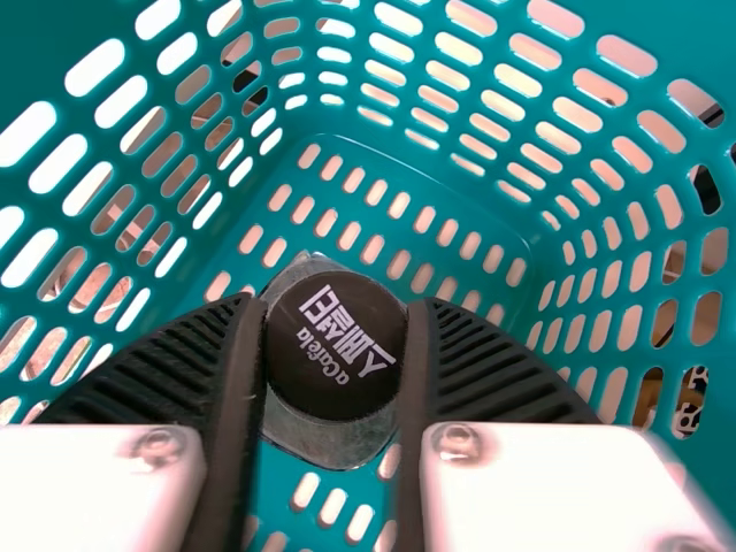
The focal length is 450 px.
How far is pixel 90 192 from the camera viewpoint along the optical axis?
0.19 m

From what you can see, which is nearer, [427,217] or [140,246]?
[140,246]

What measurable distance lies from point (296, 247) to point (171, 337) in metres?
0.19

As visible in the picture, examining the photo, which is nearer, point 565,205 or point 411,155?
point 565,205

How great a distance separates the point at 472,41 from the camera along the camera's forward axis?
0.719 ft

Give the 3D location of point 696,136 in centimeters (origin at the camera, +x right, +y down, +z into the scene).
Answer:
(14.0, -5.7, 18.9)

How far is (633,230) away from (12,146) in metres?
0.26

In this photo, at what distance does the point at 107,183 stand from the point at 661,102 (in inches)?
9.44

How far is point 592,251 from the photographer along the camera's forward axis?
0.824ft

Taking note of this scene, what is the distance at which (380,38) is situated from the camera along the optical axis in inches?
9.45

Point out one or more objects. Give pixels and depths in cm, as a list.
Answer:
- black-capped bottle (309, 439): 13.1 cm

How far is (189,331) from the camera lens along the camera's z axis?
0.11 m

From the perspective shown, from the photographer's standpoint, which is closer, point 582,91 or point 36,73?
point 36,73

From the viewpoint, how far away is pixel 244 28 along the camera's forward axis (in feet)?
0.70

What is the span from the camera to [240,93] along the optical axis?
0.774 ft

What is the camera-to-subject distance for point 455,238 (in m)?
0.31

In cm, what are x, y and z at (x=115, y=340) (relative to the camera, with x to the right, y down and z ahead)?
(-13.4, 3.8, 23.6)
